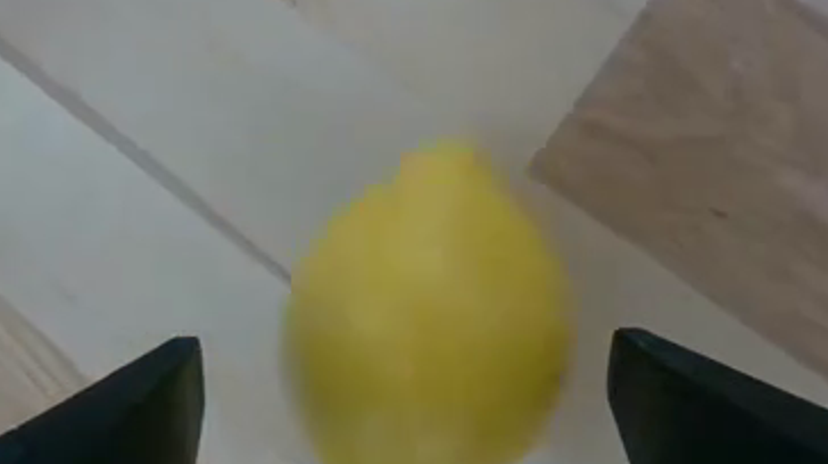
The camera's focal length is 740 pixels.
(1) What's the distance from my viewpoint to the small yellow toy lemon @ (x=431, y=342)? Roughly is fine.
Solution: Around 11 cm.
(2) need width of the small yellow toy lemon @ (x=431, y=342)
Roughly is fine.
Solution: It's about 5 cm across.
